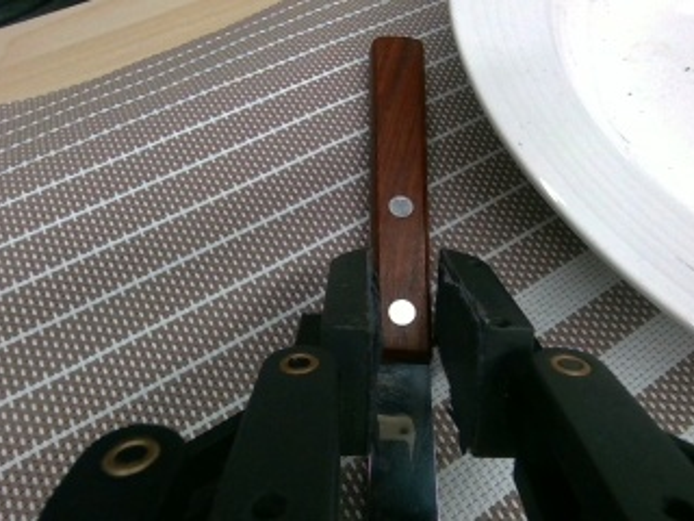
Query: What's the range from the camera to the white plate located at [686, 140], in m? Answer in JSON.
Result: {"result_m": 0.127}
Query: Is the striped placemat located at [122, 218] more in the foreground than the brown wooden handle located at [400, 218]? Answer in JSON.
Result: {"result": false}
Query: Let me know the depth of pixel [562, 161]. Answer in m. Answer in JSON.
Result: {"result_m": 0.092}
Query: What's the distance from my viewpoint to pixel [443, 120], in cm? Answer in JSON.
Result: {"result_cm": 13.8}
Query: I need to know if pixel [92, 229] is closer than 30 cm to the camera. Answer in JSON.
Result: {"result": true}
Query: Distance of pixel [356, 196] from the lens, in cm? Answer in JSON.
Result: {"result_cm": 12.7}
